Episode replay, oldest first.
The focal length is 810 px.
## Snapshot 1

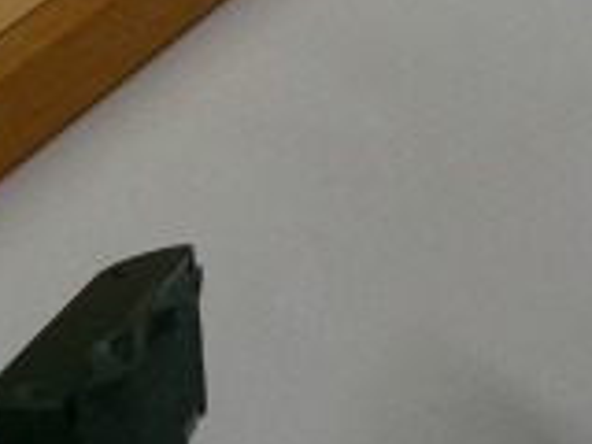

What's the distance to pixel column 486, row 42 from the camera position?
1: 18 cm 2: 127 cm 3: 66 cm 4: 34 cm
1
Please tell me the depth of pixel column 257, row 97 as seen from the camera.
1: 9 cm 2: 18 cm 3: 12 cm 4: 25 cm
2
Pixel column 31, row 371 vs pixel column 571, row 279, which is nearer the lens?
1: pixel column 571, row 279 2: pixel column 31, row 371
2
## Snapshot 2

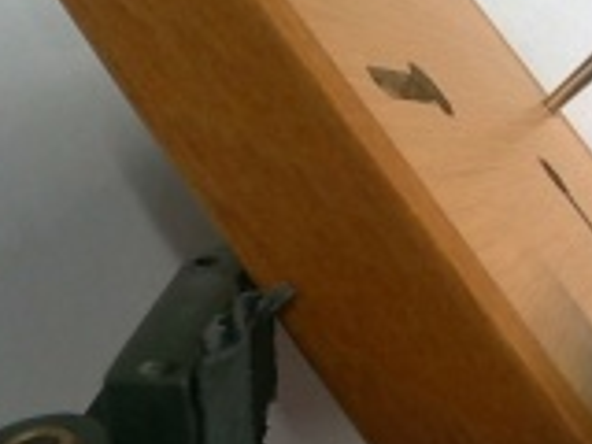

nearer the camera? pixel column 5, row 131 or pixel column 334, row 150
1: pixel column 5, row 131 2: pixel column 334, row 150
2
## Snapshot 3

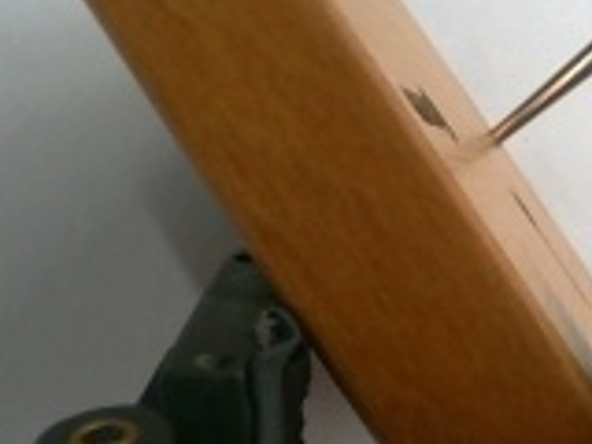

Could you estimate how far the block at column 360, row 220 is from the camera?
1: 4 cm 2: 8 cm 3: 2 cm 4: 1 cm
2
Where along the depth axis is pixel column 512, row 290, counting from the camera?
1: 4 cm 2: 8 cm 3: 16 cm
2
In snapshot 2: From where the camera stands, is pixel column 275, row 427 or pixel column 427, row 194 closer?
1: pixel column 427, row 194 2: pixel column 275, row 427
1
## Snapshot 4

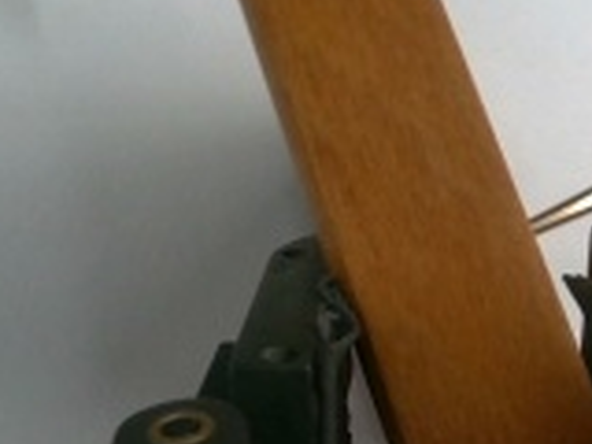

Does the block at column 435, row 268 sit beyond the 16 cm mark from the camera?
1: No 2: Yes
1
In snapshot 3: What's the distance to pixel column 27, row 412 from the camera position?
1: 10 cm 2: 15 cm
2
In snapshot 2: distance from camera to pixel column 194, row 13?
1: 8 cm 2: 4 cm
1
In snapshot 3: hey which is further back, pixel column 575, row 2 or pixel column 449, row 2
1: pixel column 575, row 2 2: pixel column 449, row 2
1
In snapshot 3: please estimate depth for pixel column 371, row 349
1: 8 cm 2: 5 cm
1
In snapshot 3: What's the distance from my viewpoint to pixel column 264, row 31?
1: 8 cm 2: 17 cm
1
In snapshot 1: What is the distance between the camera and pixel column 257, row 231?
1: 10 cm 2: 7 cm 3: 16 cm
3
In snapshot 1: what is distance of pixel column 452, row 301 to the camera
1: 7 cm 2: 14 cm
2
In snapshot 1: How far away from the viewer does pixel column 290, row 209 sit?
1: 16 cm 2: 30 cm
1
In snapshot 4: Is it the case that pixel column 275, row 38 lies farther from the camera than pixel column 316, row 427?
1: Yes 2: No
1
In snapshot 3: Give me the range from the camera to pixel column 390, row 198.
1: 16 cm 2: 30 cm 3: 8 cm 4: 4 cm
3
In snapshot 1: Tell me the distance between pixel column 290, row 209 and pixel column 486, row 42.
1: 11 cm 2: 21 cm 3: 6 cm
3
